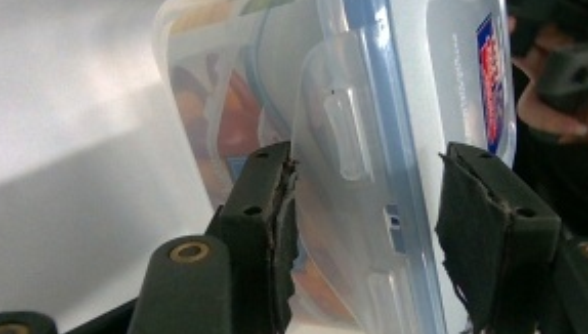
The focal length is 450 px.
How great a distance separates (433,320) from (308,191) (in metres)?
0.047

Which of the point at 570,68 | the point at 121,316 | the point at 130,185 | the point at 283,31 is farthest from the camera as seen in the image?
the point at 570,68

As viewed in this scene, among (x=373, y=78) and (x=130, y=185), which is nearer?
(x=373, y=78)

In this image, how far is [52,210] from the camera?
0.117 m

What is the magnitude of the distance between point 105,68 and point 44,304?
7.0cm

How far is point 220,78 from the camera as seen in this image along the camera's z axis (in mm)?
130

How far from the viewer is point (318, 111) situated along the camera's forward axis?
0.324 ft

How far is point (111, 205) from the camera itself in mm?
129

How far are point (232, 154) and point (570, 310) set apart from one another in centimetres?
10.0

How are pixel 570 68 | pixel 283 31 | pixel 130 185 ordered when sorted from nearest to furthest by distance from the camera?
pixel 283 31 < pixel 130 185 < pixel 570 68

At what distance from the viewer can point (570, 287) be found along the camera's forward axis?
6.2cm

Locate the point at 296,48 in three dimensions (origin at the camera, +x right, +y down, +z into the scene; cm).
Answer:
(0.1, -2.8, 10.4)

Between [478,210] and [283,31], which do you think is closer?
[478,210]

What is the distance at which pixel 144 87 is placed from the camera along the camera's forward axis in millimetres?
144

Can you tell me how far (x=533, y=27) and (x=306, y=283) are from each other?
249 mm

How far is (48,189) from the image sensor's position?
11.8 cm

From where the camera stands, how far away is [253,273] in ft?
0.254

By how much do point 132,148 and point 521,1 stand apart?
10.00 inches

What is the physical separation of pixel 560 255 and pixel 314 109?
0.056m

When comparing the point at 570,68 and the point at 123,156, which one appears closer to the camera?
the point at 123,156

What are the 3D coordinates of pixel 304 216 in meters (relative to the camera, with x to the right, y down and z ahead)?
(0.003, 0.013, 0.121)

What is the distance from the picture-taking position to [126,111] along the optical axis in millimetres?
141

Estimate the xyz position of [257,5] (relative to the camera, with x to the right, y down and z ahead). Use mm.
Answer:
(-9, -41, 114)
